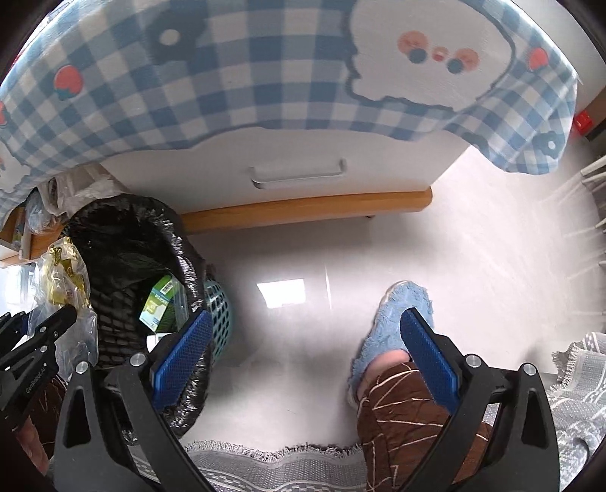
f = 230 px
Question: Tell me the distance between the point at (310,338) and the point at (330,310). (in millimeters) Number only.
Answer: 66

Question: Which one is more distant from the lens: the point at (223,99) or the point at (321,320)?
Answer: point at (321,320)

Question: Estimate depth: the point at (240,437). (in millimeters) Number only.
Answer: 358

